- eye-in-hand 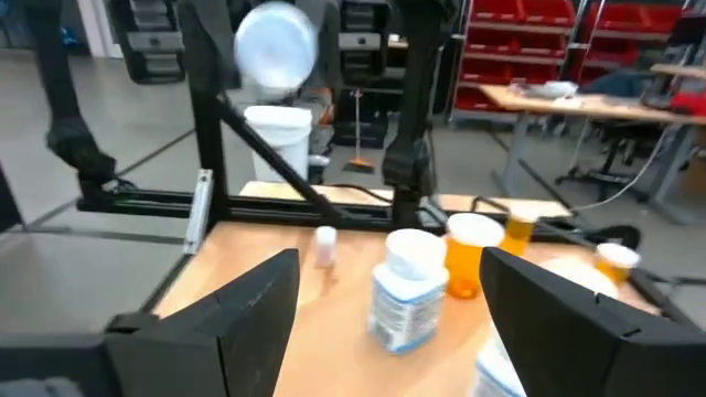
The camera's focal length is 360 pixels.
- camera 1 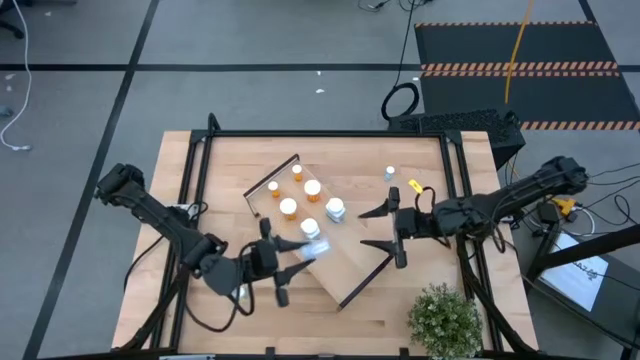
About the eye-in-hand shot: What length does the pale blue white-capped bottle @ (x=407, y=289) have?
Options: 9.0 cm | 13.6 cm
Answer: 9.0 cm
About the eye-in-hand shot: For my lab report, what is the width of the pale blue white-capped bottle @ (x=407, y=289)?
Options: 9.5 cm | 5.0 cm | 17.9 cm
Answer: 5.0 cm
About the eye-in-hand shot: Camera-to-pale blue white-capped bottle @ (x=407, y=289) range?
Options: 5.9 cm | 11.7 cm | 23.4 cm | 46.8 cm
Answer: 23.4 cm
